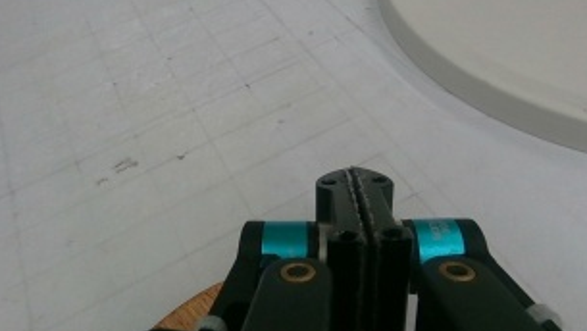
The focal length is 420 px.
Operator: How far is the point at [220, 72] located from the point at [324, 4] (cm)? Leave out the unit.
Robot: 6.0
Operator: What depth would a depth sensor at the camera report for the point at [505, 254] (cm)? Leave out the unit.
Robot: 11.2
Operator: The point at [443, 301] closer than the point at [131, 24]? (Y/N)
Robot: Y
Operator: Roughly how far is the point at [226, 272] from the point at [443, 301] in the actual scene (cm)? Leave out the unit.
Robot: 7.5
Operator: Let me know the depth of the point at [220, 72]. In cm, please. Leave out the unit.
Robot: 17.6
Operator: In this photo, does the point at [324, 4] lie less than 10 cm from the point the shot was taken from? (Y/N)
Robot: N
